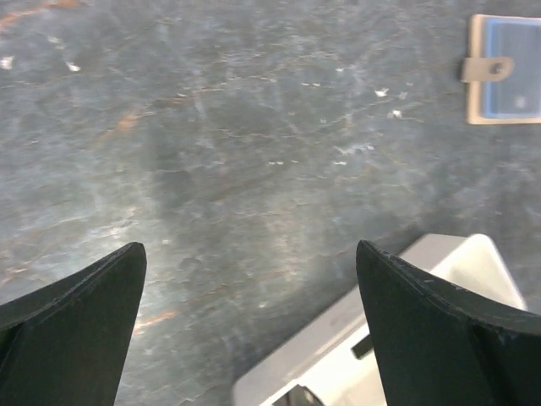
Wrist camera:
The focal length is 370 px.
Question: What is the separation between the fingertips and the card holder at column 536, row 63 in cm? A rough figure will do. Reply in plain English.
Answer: The distance separating the card holder from the fingertips is 40 centimetres.

